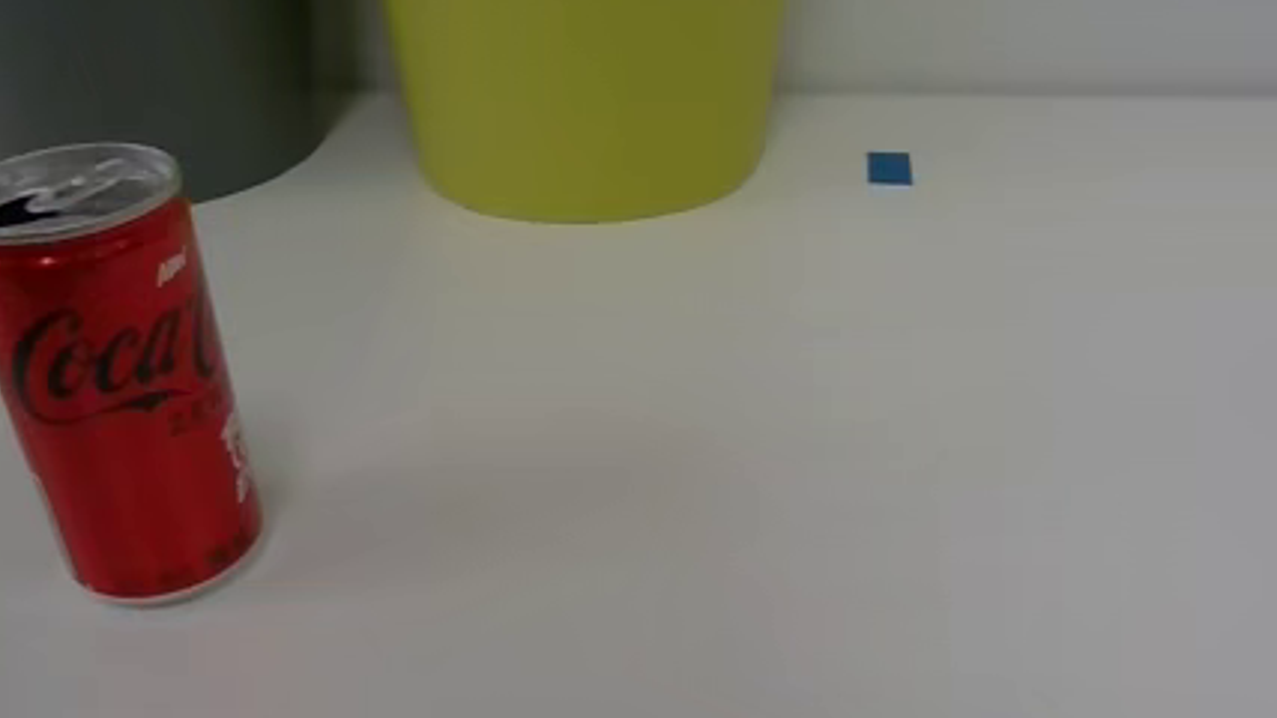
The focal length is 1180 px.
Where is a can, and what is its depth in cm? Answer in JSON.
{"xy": [94, 309], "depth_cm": 24.7}
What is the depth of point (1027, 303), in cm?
41.3
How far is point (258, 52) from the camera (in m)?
0.50
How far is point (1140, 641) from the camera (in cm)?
27.5
